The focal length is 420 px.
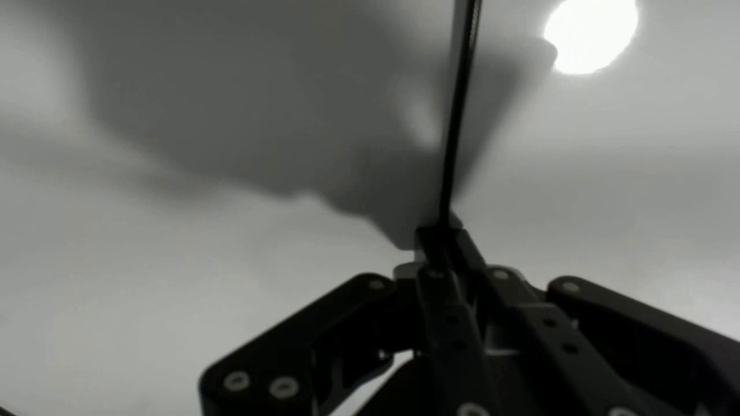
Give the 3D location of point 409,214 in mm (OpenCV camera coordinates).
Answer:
(16, 2, 174)

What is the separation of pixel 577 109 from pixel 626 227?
71 mm

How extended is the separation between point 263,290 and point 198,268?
0.032m

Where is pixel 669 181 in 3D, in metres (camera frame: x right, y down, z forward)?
(0.117, -0.011, 0.166)

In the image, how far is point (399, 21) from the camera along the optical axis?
12.0cm

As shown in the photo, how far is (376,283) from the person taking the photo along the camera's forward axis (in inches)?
4.68

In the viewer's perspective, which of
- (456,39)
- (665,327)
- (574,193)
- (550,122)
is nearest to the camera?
(665,327)

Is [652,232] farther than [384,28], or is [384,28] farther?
[652,232]

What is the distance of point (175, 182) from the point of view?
0.158 metres

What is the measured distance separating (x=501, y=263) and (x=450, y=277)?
0.080 m

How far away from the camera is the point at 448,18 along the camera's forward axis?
0.394 feet

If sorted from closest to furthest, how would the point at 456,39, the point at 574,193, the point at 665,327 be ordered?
the point at 665,327 → the point at 456,39 → the point at 574,193

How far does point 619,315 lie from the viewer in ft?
0.352

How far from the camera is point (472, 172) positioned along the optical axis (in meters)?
0.160

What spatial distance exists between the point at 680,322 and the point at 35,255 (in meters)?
0.235

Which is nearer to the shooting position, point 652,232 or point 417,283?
point 417,283

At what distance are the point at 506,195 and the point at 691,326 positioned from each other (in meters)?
0.077

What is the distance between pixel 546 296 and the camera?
12.6 cm

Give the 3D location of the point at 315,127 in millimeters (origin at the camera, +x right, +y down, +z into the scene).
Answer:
(-19, -28, 144)

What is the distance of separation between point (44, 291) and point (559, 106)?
237 millimetres

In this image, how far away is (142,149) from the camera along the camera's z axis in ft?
0.484

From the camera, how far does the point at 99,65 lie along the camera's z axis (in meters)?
0.126

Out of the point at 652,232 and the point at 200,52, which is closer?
the point at 200,52
